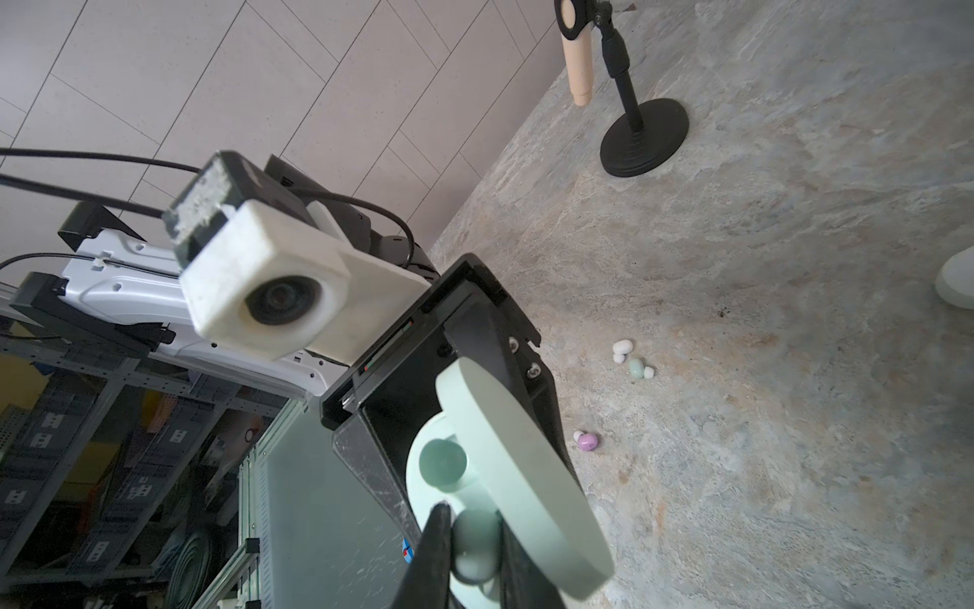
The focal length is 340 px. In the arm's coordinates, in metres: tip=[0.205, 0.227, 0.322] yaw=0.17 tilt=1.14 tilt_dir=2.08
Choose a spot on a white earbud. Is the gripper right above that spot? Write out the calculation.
White earbud: at (622, 346)
Going straight down, the gripper lands at: (473, 518)
Error right in the image: about -0.003 m
Error up in the image: about 0.182 m
Image right, in the arm's axes = (cos(yaw), sin(yaw)) = (cos(0.17), sin(0.17)) = (0.986, 0.169)
Image up, in the arm's axes = (-sin(yaw), cos(yaw)) = (-0.169, 0.986)
Move = error right * image right + error up * image up = -0.003 * (0.986, 0.169) + 0.182 * (-0.169, 0.986) = (-0.034, 0.179) m
Target = tip + move = (0.205, 0.227) + (-0.034, 0.179) = (0.171, 0.406) m
Length of the move = sqrt((-0.034)^2 + 0.179^2) = 0.182 m
Lined up (within 0.02 m)? 0.182 >= 0.02, so no
